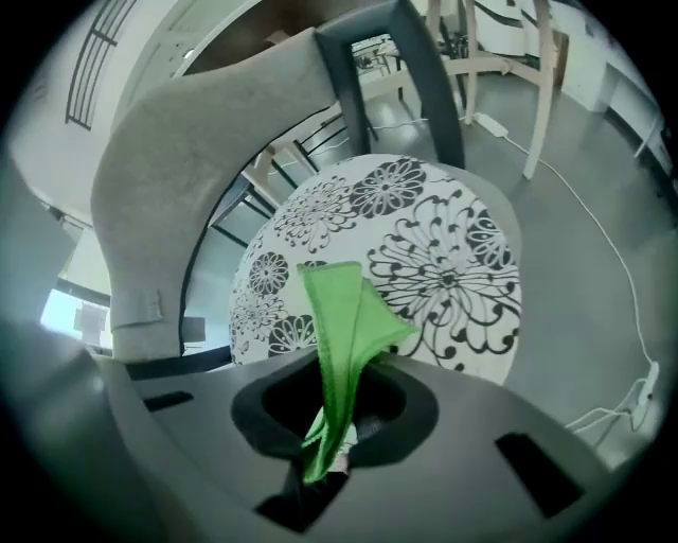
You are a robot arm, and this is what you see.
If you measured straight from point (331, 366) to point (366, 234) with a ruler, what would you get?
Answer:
around 130 mm
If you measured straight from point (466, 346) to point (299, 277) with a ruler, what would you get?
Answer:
around 195 mm
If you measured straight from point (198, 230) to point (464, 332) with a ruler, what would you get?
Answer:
around 406 mm
